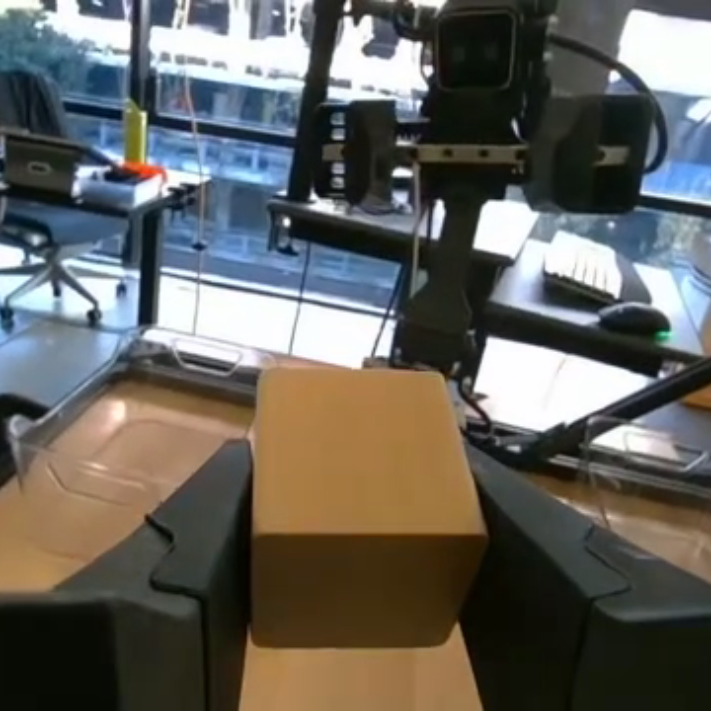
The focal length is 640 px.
Operator: Longest visible extent of the tan block @ column 370, row 526?
Robot: 42 mm end to end.
